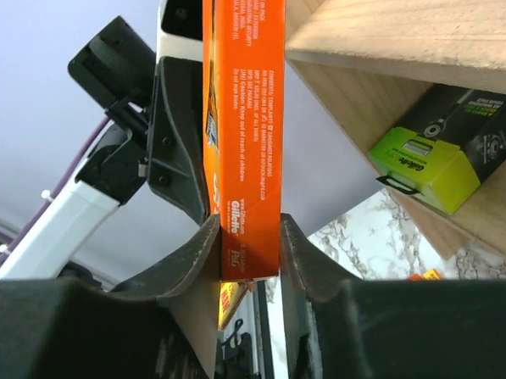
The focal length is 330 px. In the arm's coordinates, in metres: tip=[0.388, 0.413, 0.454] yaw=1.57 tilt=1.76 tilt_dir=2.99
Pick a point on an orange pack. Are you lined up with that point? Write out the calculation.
Orange pack: pixel (243, 2)
Where the gripper would land if lowered straight down: (252, 221)
Gap right in the picture: about 0.051 m (as if seen from straight overhead; perspective puts the point's pixel left of the landing spot)
Gap up in the picture: about 0.018 m
Picture right, in the arm's axes = (cos(yaw), sin(yaw)) = (cos(1.57), sin(1.57)) = (0.001, 1.000)
Picture up, in the arm's axes = (-sin(yaw), cos(yaw)) = (-1.000, 0.001)
Move = gap right * picture right + gap up * picture up = 0.051 * (0.001, 1.000) + 0.018 * (-1.000, 0.001) = (-0.018, 0.051) m
Goal = tip + move = (0.388, 0.413) + (-0.018, 0.051) = (0.370, 0.464) m
Length of the move = sqrt((-0.018)^2 + 0.051^2) = 0.054 m
Lined up (within 0.02 m)? 0.054 >= 0.02, so no
